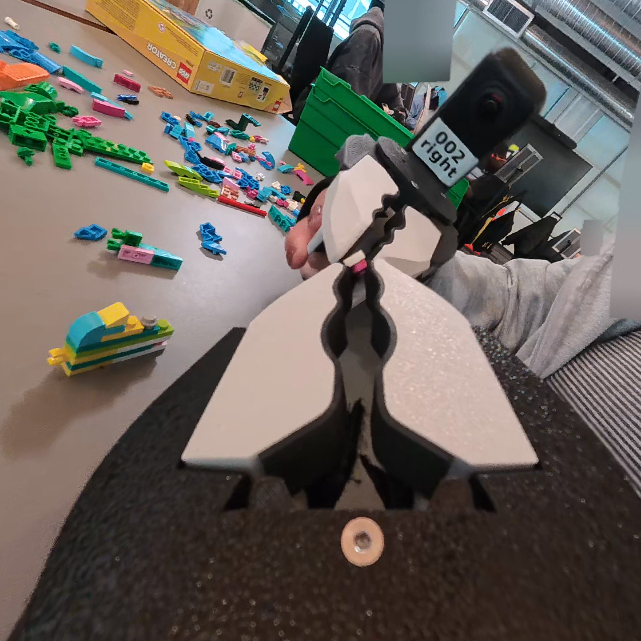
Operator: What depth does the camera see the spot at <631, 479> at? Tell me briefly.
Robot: 185mm, roughly.
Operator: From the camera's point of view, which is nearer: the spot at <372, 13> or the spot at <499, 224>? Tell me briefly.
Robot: The closer one is the spot at <372, 13>.
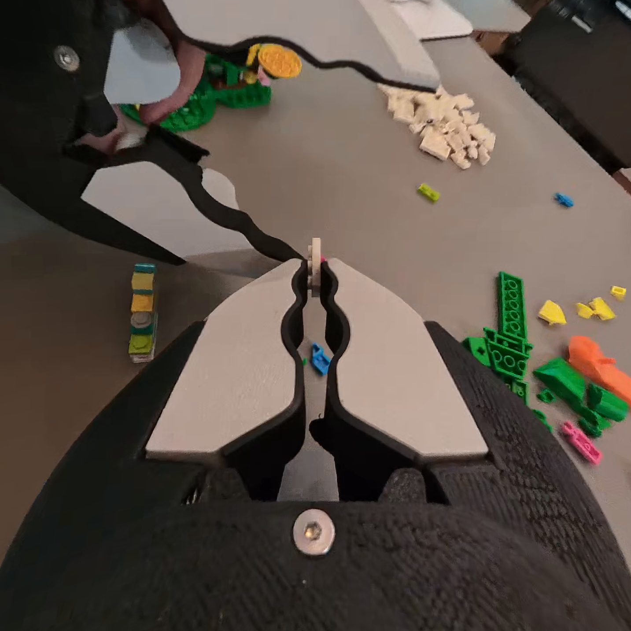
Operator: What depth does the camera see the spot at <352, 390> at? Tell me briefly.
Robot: 78mm, roughly.
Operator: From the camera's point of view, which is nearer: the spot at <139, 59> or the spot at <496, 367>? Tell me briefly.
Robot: The closer one is the spot at <139, 59>.
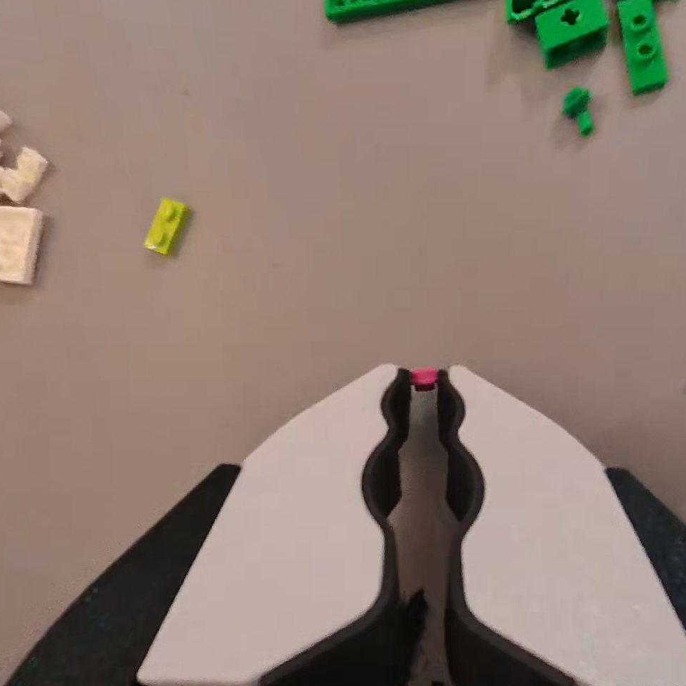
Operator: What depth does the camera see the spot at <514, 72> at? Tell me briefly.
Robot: 160mm, roughly.
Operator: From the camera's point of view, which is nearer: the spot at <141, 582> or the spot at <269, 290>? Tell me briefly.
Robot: The closer one is the spot at <141, 582>.
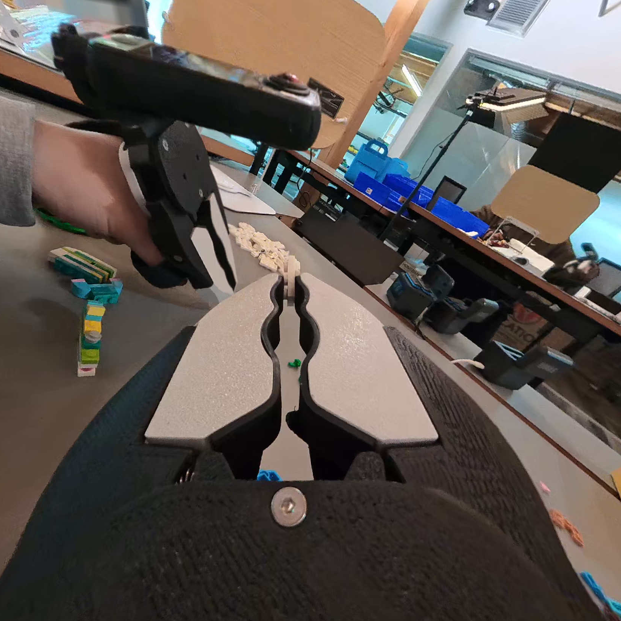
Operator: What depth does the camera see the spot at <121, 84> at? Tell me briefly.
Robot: 130mm, roughly.
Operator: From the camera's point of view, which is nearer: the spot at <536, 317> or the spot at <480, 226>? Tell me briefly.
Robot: The closer one is the spot at <480, 226>.
